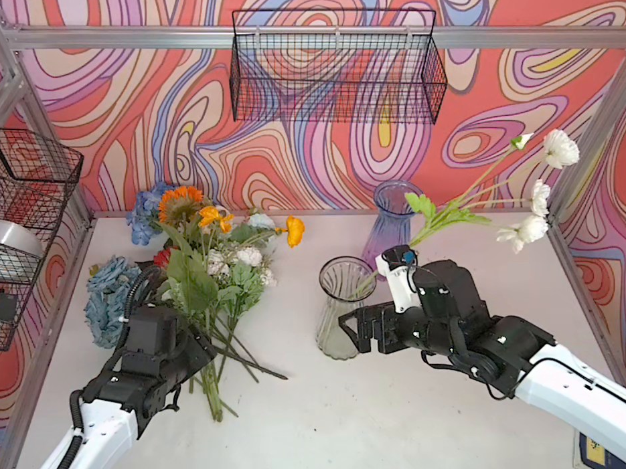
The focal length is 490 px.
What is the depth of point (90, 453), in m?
0.50
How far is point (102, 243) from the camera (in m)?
1.18
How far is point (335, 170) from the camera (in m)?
1.20
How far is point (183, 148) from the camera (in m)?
1.14
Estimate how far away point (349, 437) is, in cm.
88.2
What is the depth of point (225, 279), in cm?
100.5
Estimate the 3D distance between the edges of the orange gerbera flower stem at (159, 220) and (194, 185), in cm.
10.2
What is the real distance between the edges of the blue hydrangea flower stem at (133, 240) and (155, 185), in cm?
13.4
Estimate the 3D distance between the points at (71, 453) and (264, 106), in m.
0.79
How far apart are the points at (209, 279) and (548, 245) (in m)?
0.82
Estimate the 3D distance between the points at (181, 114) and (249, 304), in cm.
44.3
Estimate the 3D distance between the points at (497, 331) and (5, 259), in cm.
69.1
